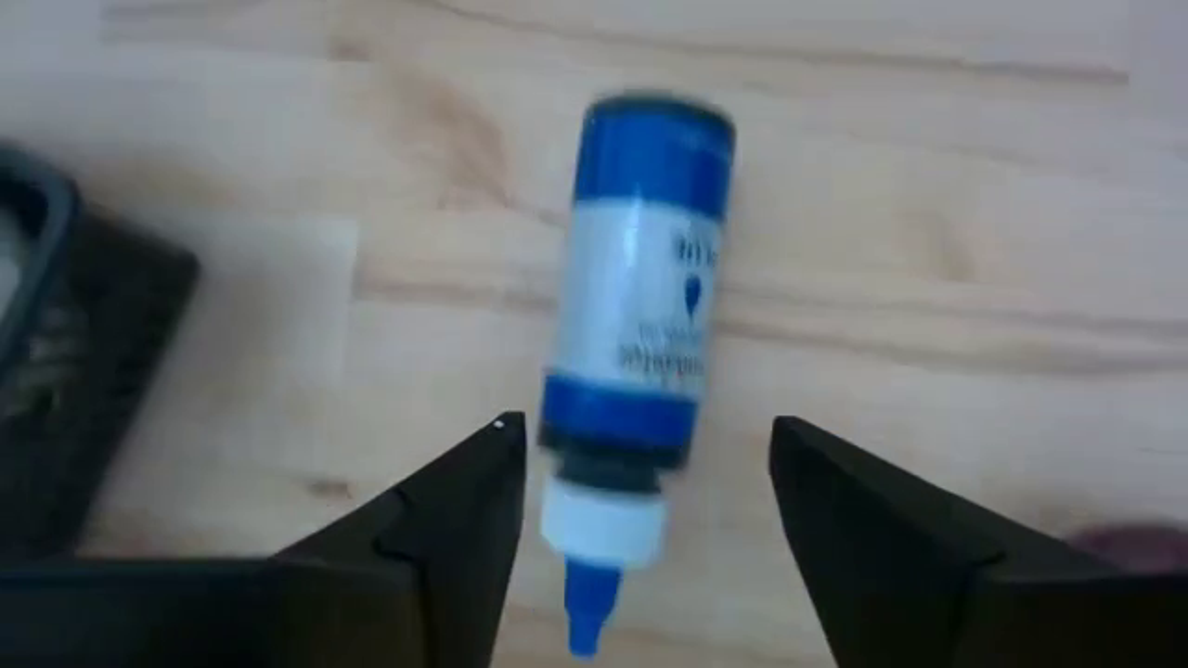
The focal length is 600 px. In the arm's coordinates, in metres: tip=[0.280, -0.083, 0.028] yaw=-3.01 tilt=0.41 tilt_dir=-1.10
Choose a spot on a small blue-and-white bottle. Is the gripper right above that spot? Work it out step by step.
Small blue-and-white bottle: pixel (637, 318)
Spot straight below the gripper: (653, 439)
Gap right in the picture ≈ -0.002 m
Gap up in the picture ≈ 0.022 m
Picture right, in the arm's axes = (cos(yaw), sin(yaw)) = (cos(-3.01), sin(-3.01)) = (-0.991, -0.131)
Picture up, in the arm's axes = (-sin(yaw), cos(yaw)) = (0.131, -0.991)
Move = gap right × picture right + gap up × picture up = -0.002 × (-0.991, -0.131) + 0.022 × (0.131, -0.991) = (0.005, -0.022) m
Goal = tip + move = (0.280, -0.083) + (0.005, -0.022) = (0.285, -0.105) m
Length of the move = √(0.005² + (-0.022)²) = 0.023 m
Lined up (within 0.02 m)? 0.023 ≥ 0.02, so no
